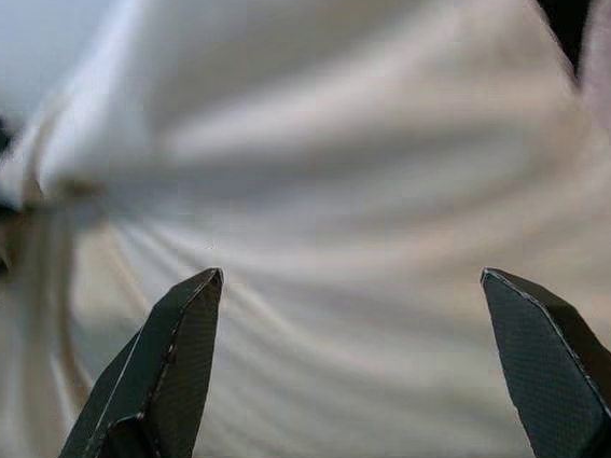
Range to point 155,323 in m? 0.083
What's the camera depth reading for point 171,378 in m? 0.076
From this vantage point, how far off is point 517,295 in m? 0.093
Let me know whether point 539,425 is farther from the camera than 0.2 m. No.
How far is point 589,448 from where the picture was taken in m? 0.069
